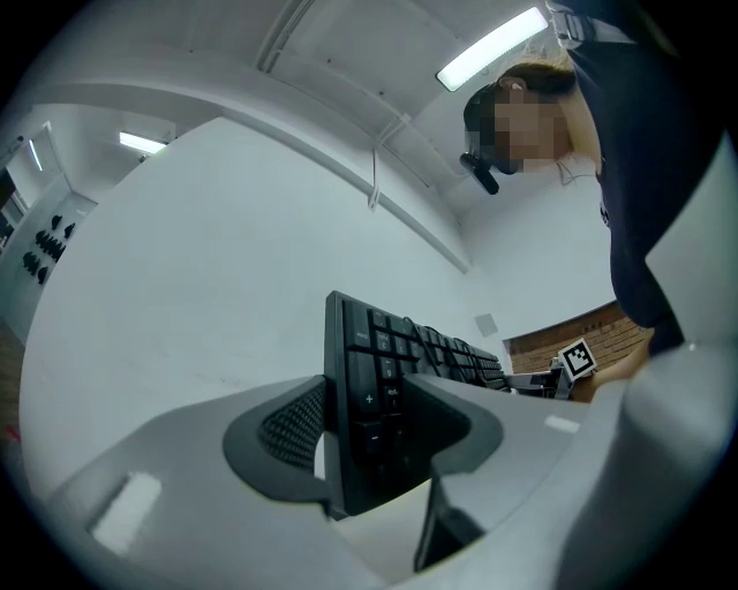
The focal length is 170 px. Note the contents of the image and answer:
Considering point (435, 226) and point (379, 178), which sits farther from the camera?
point (435, 226)

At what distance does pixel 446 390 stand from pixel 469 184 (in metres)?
2.643

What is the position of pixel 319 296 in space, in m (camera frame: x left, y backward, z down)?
(0.148, -0.545, 0.012)

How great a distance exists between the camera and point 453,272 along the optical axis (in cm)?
143.9

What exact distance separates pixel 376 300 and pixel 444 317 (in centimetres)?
57.0

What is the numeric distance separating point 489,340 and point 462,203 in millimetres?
1843

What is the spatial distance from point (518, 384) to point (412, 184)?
168.9 centimetres

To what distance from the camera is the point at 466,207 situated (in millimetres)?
2136

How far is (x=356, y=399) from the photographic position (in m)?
0.097

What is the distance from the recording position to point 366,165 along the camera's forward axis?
3.506ft

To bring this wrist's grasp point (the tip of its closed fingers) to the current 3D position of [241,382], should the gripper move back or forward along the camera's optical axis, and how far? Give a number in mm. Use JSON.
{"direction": "forward", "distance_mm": 219}

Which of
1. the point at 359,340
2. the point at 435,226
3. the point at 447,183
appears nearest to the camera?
the point at 359,340

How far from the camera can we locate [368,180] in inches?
37.34

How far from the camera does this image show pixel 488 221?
183.4cm

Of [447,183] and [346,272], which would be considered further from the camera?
[447,183]

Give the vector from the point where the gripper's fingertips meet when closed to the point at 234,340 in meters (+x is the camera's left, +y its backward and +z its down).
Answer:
(0.322, -0.242, 0.061)

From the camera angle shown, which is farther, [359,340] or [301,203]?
[301,203]

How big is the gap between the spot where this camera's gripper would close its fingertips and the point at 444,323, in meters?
1.020

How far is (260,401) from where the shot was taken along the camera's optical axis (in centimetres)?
6.7

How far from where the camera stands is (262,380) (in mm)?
360

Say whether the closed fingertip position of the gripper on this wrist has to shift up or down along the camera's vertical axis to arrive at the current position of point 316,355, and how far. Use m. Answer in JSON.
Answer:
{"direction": "down", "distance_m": 0.126}

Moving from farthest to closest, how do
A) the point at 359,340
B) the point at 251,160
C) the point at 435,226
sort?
the point at 435,226 > the point at 251,160 > the point at 359,340

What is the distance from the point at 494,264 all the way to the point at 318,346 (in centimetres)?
194.6

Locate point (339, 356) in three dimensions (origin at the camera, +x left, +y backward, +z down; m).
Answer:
(0.017, -0.107, 0.041)

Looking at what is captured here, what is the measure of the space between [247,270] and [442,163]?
231.7 centimetres

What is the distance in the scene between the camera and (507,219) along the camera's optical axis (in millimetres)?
1627

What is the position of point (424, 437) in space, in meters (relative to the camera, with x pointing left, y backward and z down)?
(-0.034, -0.082, 0.084)
